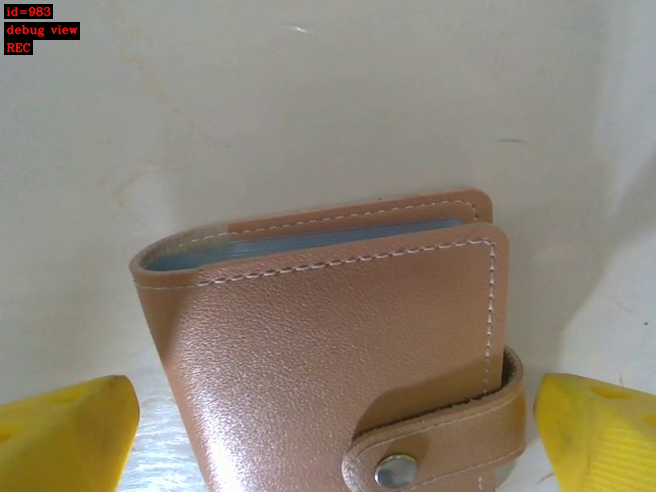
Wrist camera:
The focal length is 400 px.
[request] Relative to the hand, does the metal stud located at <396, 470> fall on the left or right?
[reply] right
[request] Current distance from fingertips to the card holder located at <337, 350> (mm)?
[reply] 22 mm
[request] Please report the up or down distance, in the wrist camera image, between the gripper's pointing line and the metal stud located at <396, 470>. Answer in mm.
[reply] down 7 mm
